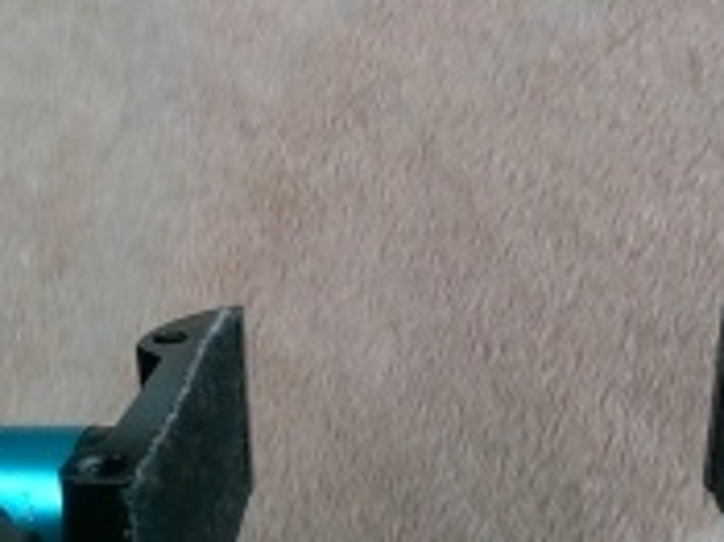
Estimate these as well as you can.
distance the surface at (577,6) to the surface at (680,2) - 0.024 m
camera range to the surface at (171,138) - 0.215 m
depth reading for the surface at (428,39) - 0.222 m
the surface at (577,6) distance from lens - 0.221 m
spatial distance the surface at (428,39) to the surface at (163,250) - 0.083 m
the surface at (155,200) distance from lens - 0.203 m
